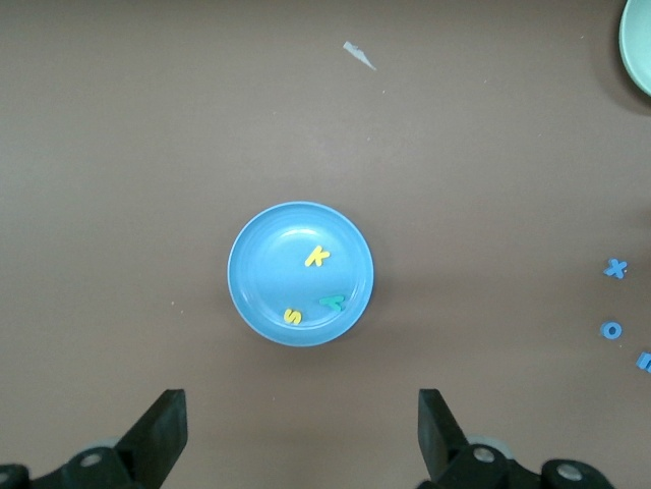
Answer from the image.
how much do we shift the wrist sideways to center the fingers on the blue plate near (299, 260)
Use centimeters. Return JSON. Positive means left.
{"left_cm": 3.1}
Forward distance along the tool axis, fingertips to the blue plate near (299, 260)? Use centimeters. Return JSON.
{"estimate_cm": 38.6}
